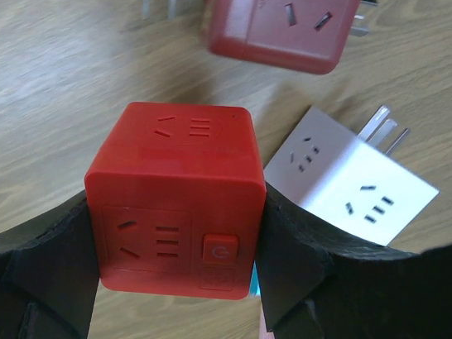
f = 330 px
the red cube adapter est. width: 58 mm
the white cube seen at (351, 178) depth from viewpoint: 159 mm
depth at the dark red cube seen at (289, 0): 131 mm
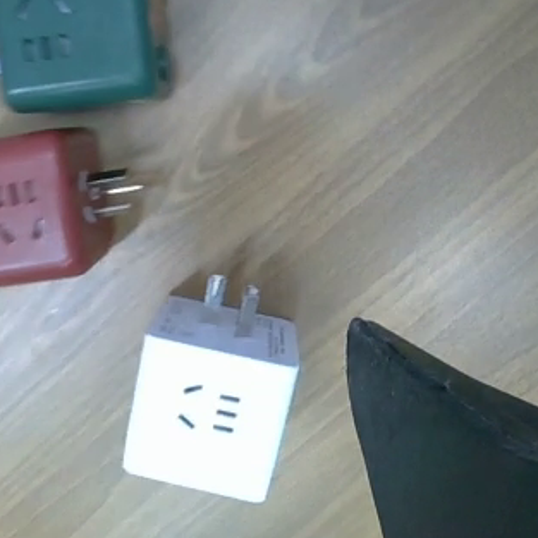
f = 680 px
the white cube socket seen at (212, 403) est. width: 59 mm
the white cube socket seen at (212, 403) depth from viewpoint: 258 mm
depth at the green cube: 243 mm
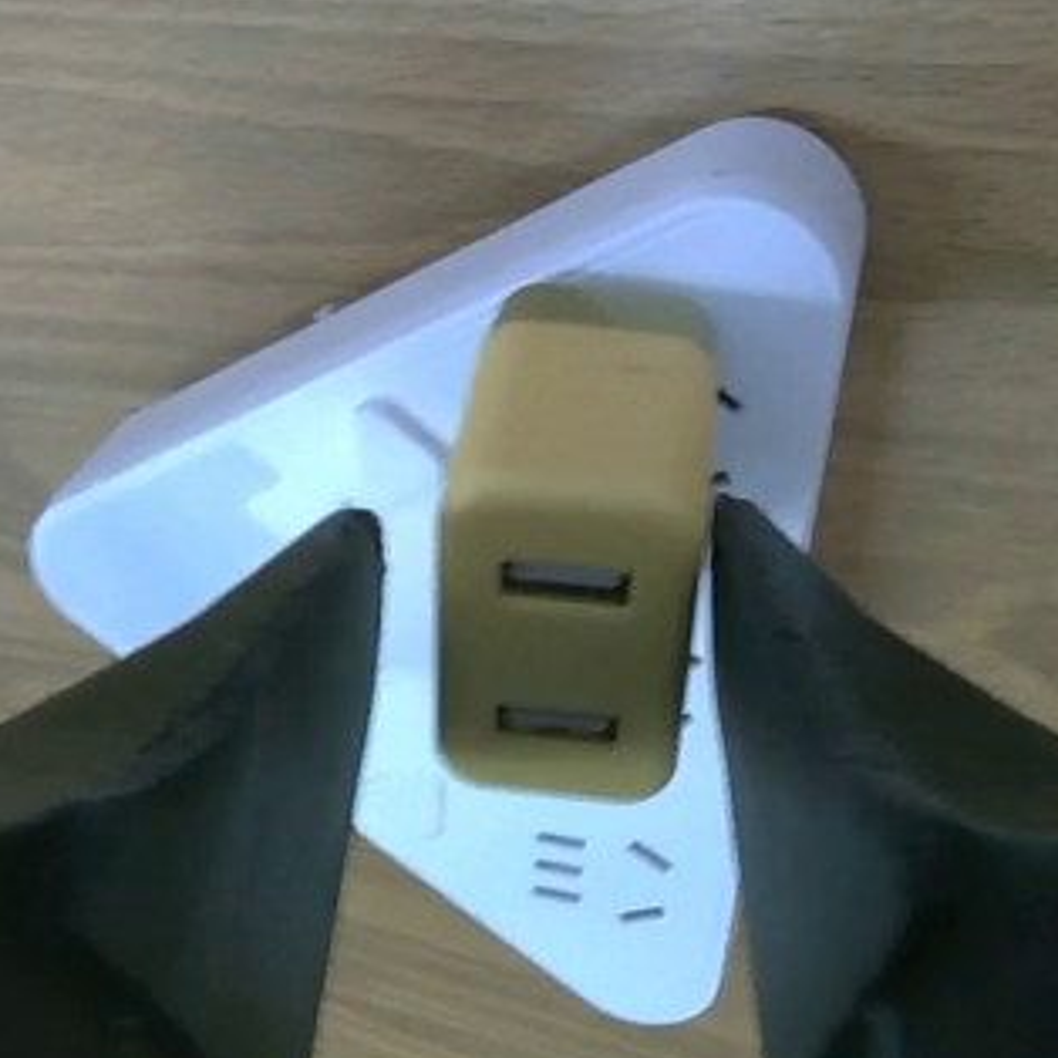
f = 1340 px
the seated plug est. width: 26 mm
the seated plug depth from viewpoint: 135 mm
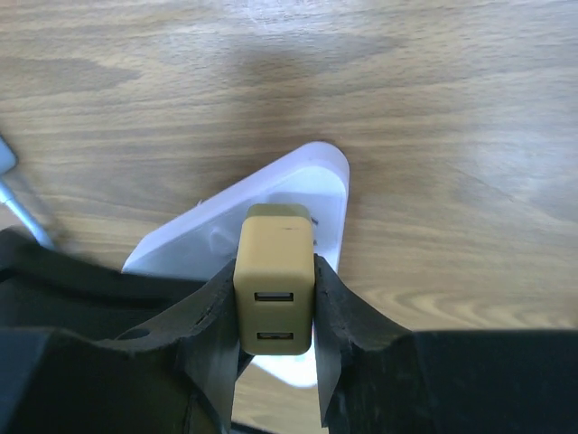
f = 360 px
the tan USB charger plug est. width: 26 mm
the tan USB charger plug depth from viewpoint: 114 mm
